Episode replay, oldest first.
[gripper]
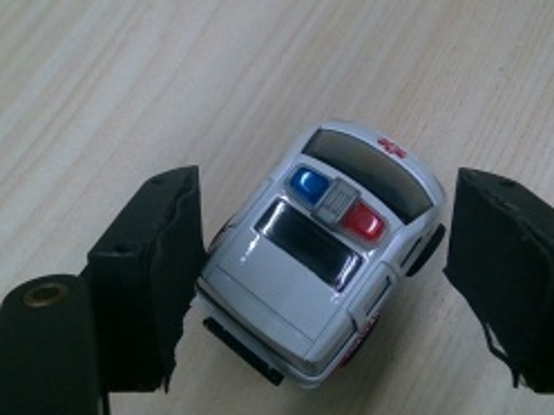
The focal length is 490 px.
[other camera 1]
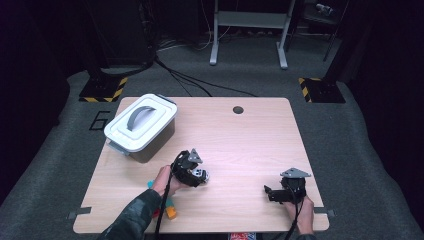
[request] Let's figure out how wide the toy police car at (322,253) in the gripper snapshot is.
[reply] 0.034 meters
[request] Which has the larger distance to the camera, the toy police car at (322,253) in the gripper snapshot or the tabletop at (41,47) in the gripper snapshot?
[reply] the tabletop
